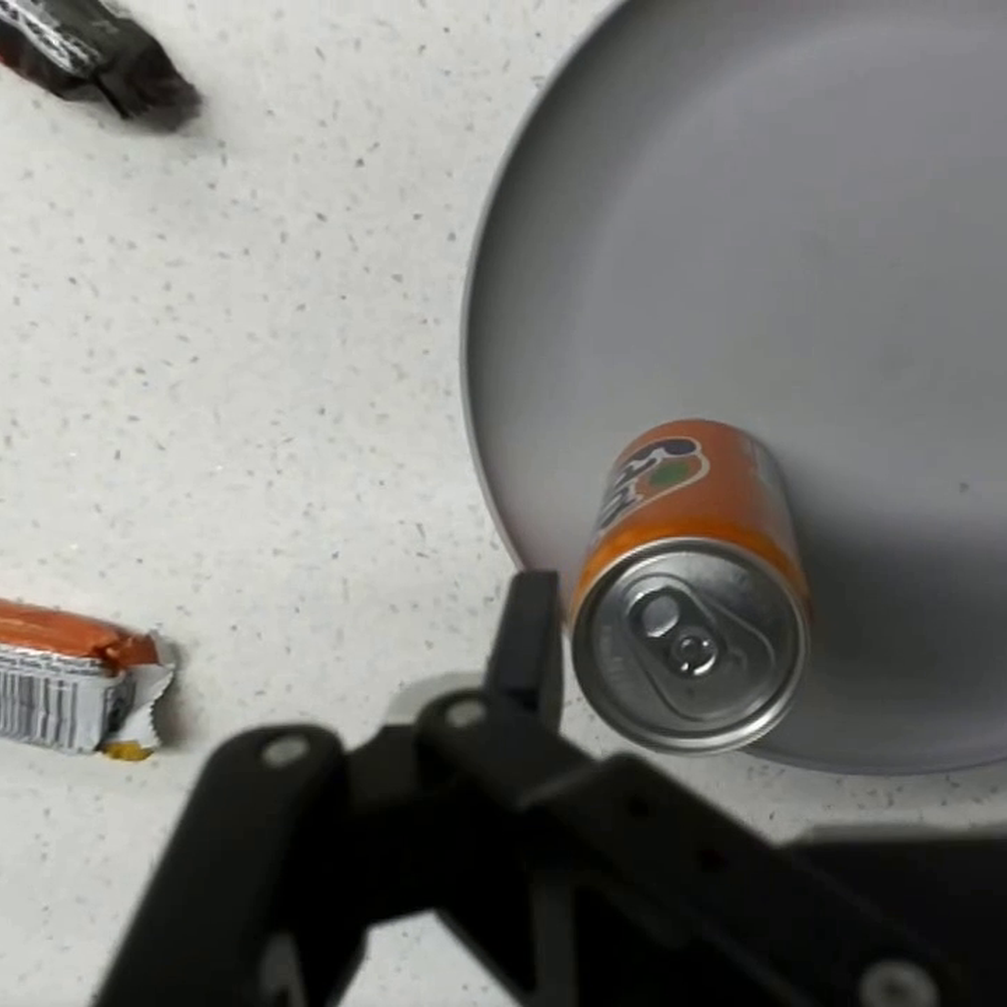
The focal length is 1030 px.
the orange can at <694, 589> - width:
0.050 m
the grey plate at <954, 239> to the orange can at <694, 589> dist:
0.145 m
the grey plate at <954, 239> camera distance:
0.299 m
